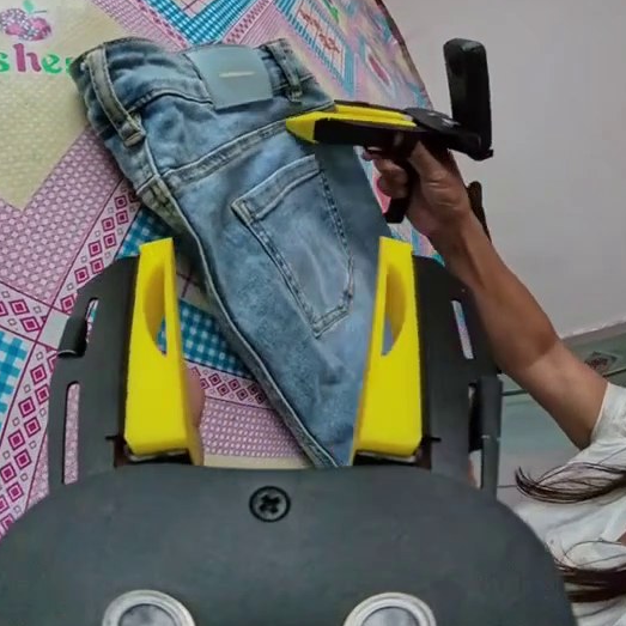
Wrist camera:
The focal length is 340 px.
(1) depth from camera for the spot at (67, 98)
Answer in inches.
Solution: The spot at (67, 98) sits about 5.7 in away.
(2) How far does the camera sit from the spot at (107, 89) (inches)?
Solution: It's about 5.6 in away.
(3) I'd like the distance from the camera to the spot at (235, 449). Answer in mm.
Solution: Somewhere near 232 mm.
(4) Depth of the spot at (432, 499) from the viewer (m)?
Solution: Somewhere near 0.055 m.
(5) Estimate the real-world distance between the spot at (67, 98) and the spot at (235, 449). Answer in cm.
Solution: approx 26.4 cm
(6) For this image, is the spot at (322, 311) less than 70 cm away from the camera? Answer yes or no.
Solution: yes
